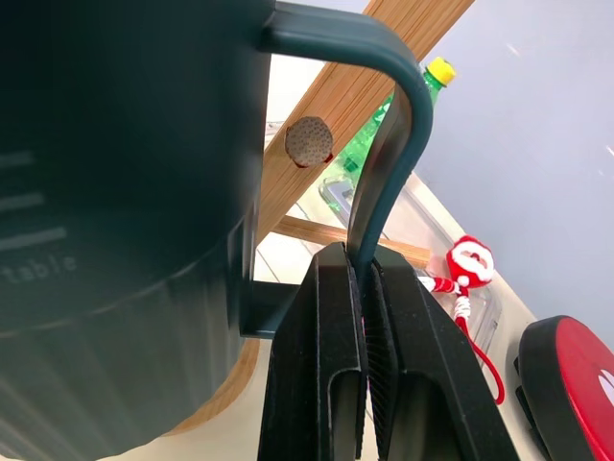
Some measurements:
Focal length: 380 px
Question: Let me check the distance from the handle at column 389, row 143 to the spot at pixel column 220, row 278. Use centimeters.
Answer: 4.3

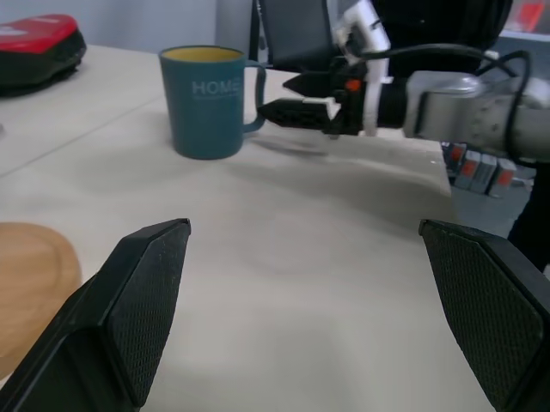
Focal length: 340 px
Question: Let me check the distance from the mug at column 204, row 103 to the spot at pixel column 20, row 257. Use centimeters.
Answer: 18.4

